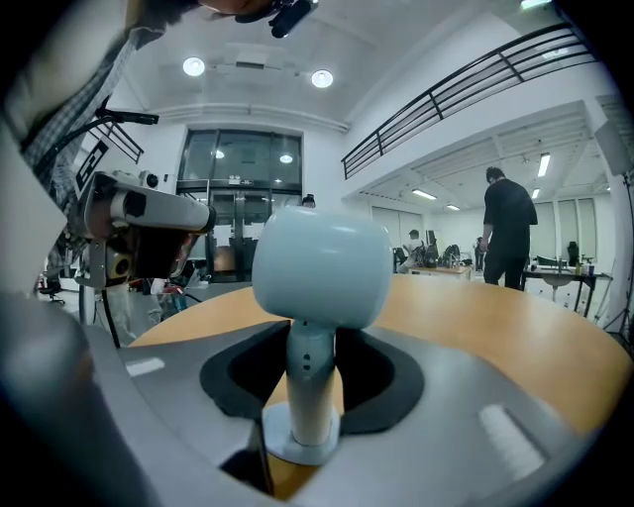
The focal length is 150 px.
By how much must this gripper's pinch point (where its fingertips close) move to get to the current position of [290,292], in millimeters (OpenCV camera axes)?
(-6, -31, -31)

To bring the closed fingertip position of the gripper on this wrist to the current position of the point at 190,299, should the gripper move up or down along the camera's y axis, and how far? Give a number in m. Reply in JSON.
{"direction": "down", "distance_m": 0.705}

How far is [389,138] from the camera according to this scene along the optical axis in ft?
7.854

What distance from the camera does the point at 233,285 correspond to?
297.3cm

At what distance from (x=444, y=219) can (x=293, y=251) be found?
658.8cm

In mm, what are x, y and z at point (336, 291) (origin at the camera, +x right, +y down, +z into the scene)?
(10, 21, 73)

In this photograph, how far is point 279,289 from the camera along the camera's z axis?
2.99 inches

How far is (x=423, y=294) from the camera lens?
39.2cm

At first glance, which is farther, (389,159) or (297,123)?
(297,123)

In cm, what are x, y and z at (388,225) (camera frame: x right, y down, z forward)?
(227.6, -77.6, 440.5)

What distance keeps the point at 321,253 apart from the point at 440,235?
6577 millimetres

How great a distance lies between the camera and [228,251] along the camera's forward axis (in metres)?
3.168

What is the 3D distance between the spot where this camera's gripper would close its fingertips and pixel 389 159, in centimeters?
316.3

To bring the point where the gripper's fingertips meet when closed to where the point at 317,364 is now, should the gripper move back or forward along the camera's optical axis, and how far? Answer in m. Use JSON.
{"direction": "back", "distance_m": 0.028}

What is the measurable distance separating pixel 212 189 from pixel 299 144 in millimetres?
2588

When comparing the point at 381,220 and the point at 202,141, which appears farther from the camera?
the point at 381,220

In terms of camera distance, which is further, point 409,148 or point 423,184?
point 423,184

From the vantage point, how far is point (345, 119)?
3.320m

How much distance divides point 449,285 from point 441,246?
5961mm

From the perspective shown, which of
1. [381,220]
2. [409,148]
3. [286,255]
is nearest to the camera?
[286,255]

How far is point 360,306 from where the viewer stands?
0.074 metres

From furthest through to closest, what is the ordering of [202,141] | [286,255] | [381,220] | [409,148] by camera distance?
[381,220] > [202,141] > [409,148] > [286,255]

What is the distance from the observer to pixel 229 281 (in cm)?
319.1

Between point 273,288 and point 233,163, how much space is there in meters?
4.173

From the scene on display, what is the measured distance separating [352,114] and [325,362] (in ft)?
15.877

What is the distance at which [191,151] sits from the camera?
8.650 feet

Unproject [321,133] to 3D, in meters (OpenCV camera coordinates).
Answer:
(0.135, -3.251, 3.535)
